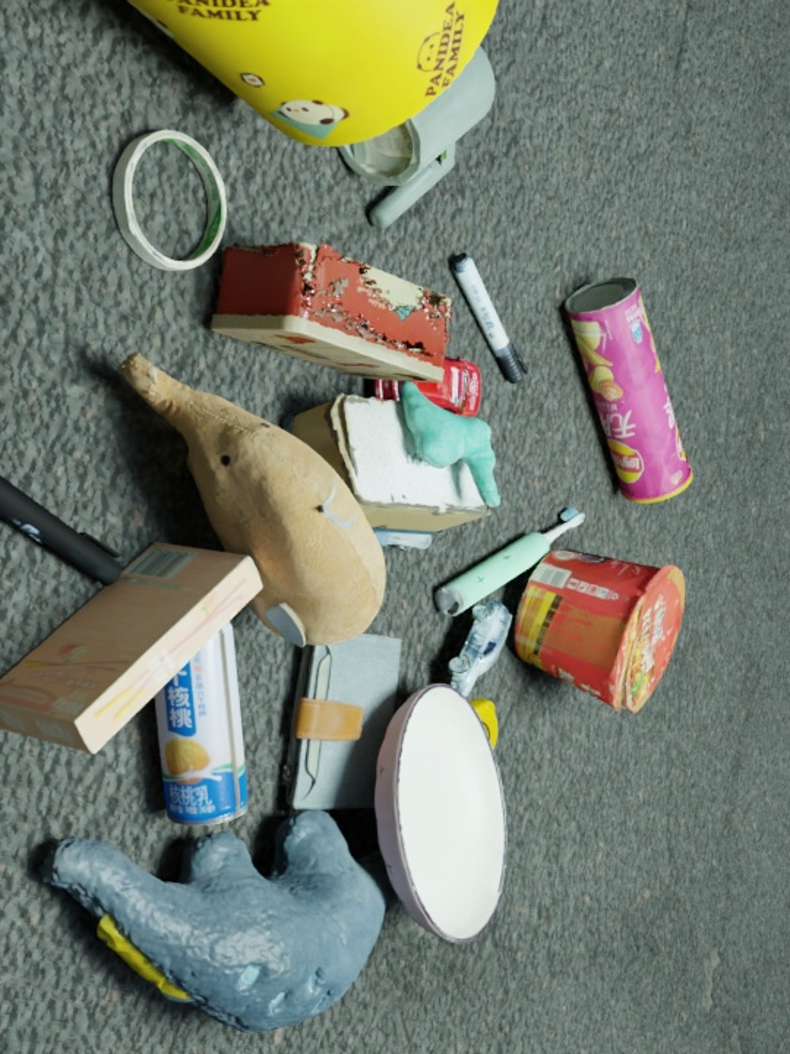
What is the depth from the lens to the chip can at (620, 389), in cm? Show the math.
Edge pixels: (597, 282), (659, 501)
True span across the line of sight ≈ 21.6 cm
Span in the image = sqrt((659 - 597)^2 + (501 - 282)^2) = 228 px
Focal length ≈ 1340 px
Depth = focal length * true span / span in the image = 1340 * 21.6 / 228 = 126.9 cm
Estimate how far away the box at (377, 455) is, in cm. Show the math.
Edge pixels: (336, 396), (450, 528)
True span across the line of sight ≈ 12.8 cm
Span in the image = sqrt((450 - 336)^2 + (528 - 396)^2) = 174 px
Depth = focal length * true span / span in the image = 1340 * 12.8 / 174 = 98.6 cm
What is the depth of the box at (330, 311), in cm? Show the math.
Edge pixels: (220, 271), (448, 341)
True span across the line of sight ≈ 16.4 cm
Span in the image = sqrt((448 - 220)^2 + (341 - 271)^2) = 239 px
Depth = focal length * true span / span in the image = 1340 * 16.4 / 239 = 91.9 cm
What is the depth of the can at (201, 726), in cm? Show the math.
Edge pixels: (210, 640), (227, 822)
True span across the line of sight ≈ 11.7 cm
Span in the image = sqrt((227 - 210)^2 + (822 - 640)^2) = 183 px
Depth = focal length * true span / span in the image = 1340 * 11.7 / 183 = 85.7 cm
